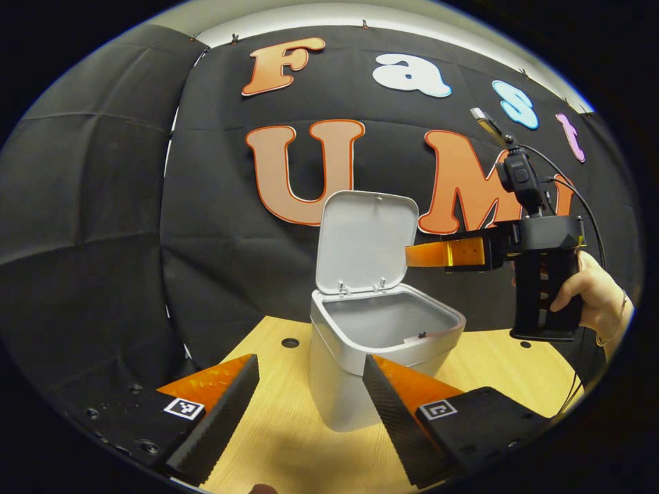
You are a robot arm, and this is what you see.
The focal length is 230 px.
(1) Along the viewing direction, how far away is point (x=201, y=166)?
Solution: Maybe 634 mm.
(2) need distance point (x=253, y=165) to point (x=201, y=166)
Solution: Around 196 mm, point to point.
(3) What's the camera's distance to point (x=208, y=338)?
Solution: Point (x=208, y=338) sits about 820 mm away.
